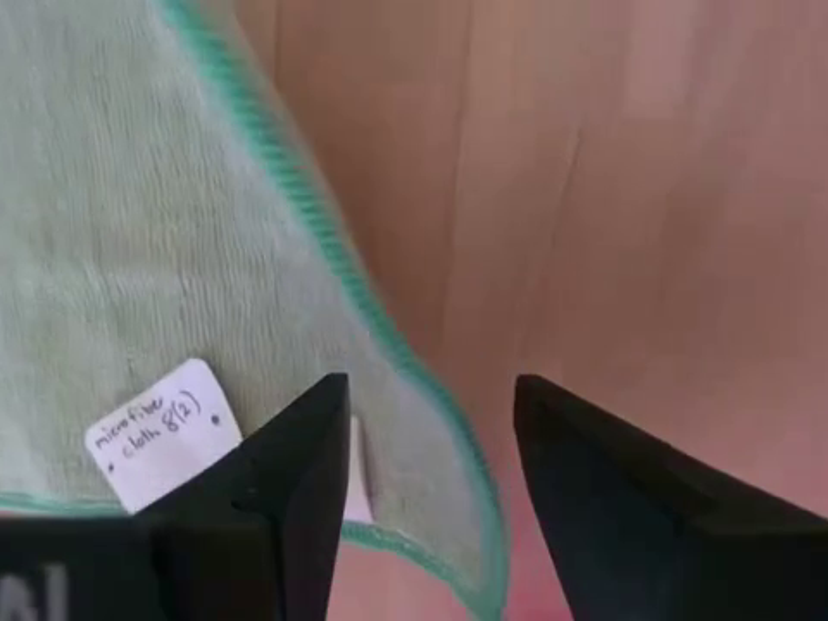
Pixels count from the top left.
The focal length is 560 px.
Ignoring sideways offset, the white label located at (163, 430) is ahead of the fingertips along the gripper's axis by 4.8 centimetres.
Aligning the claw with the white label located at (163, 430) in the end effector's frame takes 7.2 centimetres to the left and 3.7 centimetres down.
